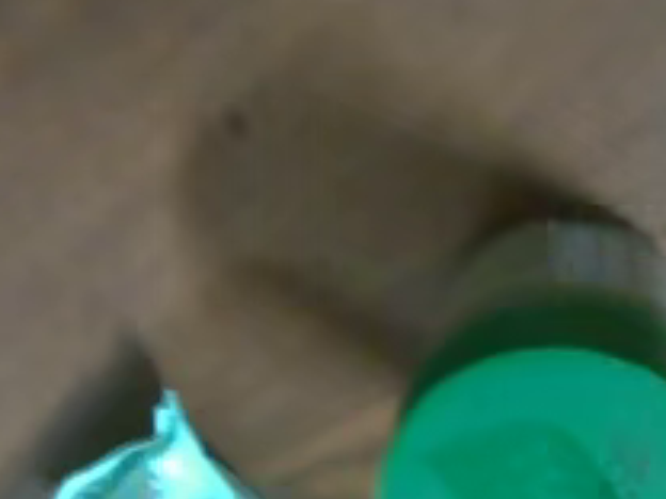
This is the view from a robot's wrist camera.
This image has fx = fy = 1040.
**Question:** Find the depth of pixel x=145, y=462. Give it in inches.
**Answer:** 10.3

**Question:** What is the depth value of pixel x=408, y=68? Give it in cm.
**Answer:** 24.5

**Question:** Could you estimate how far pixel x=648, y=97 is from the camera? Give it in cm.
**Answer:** 23.3

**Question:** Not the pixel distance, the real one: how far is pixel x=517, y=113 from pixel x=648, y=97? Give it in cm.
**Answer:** 3.1

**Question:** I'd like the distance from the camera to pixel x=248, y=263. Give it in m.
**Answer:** 0.270

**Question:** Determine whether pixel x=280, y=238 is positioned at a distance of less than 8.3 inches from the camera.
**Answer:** no

